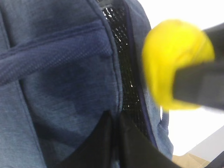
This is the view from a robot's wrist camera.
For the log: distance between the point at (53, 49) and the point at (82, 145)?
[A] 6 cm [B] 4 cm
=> A
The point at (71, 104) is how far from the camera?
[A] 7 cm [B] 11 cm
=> B
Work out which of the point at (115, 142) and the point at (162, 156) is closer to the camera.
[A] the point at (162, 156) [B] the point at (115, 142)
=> A
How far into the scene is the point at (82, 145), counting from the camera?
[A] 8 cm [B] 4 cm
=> A
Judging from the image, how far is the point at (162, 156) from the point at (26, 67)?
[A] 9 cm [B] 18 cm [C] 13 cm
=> A
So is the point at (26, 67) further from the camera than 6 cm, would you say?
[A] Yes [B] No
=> A
